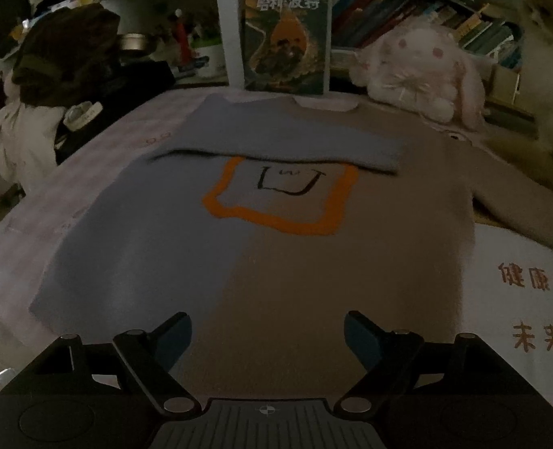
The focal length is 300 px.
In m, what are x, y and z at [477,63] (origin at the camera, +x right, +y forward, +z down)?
(0.404, 0.445, -0.332)

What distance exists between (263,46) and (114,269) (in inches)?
18.88

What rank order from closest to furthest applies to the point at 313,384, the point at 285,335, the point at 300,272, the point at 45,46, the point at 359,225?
the point at 313,384 < the point at 285,335 < the point at 300,272 < the point at 359,225 < the point at 45,46

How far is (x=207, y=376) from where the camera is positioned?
0.530 feet

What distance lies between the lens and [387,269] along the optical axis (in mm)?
215

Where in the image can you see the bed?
(530,272)

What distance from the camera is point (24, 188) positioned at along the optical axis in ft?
1.642

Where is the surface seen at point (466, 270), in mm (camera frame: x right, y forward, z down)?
(160, 216, 36)

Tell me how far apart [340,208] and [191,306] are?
6.07 inches

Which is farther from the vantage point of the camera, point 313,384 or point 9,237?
point 9,237

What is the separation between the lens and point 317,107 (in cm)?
46.9

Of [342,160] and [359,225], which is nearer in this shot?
[359,225]

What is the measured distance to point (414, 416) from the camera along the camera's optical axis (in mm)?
50

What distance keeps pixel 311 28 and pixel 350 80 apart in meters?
0.136

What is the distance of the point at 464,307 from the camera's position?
191mm

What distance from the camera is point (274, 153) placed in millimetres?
338

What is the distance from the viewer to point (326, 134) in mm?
367

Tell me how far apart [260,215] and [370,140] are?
0.618 feet

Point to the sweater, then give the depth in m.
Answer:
[268,240], 0.242 m
